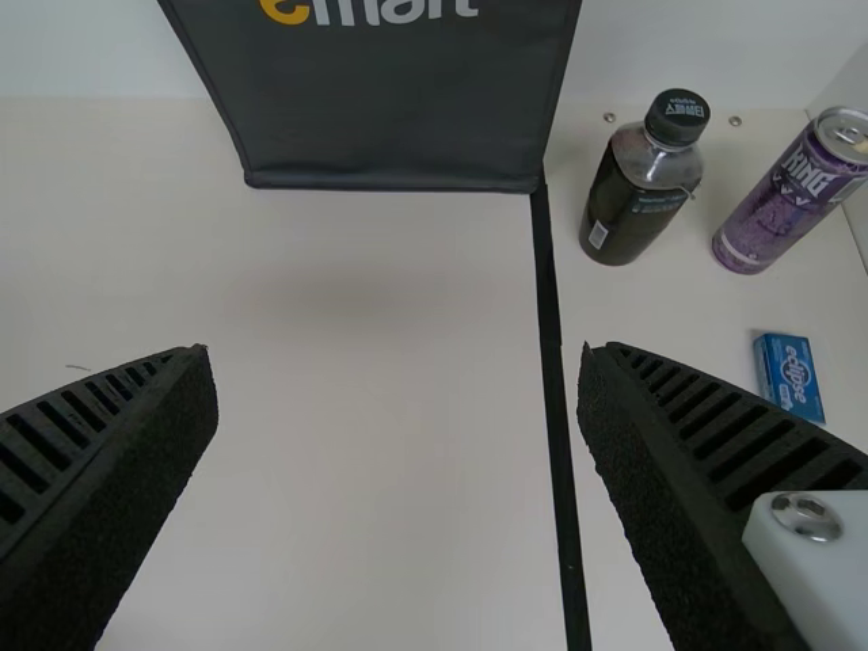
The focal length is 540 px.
To shove the black strip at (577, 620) toward the middle of the image, which side of it do you press on, right or left?
right
Taking image rows numbered from the bottom, is the row of the dark bottle at (648, 172) minus the row of the black strip positive or negative?
positive
